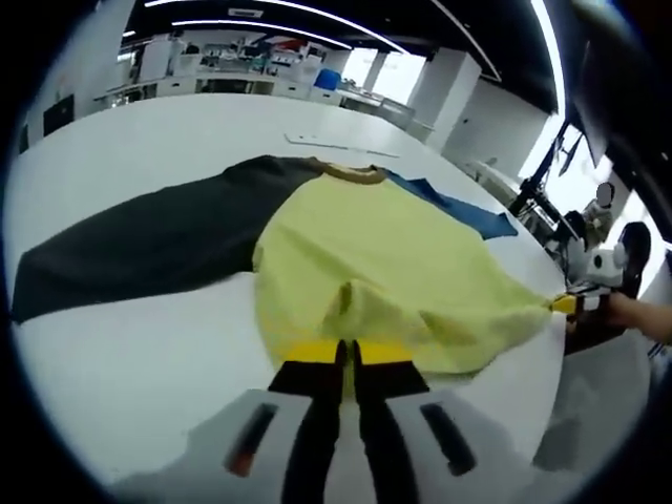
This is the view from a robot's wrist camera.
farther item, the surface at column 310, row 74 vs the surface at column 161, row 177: The surface at column 310, row 74
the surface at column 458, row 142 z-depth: 435.5 cm
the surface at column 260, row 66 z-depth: 392.5 cm
